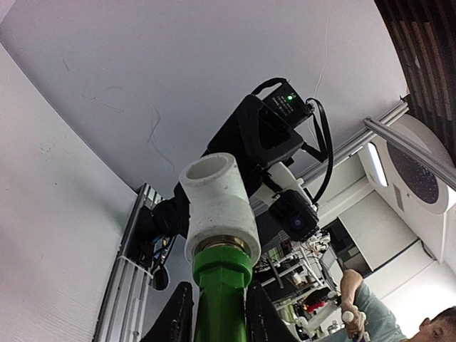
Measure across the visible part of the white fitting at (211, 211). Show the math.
Actual size: about 3.1 cm
Edge pixels: (189, 213), (251, 208)
Apparent size = sqrt((251 - 189)^2 + (213 - 208)^2) = 62 px
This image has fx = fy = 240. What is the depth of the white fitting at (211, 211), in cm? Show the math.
Depth = focal length * actual size / apparent size = 240 * 3.1 / 62 = 12.0 cm
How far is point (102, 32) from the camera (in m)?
0.530
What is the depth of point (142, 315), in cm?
43.8
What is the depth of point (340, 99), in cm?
66.1
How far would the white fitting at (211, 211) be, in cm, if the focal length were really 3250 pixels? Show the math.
Depth = focal length * actual size / apparent size = 3250 * 3.1 / 62 = 162.5 cm
